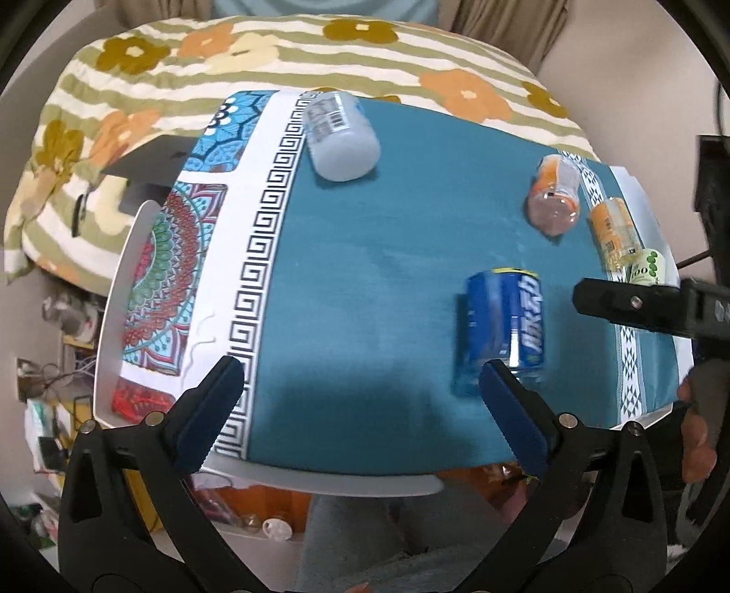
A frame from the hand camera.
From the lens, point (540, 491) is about 41 mm away.
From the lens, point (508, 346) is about 160 mm away.
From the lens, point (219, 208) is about 232 mm away.
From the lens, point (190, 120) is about 514 mm away.
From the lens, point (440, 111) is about 585 mm away.
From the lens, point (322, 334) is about 207 mm away.
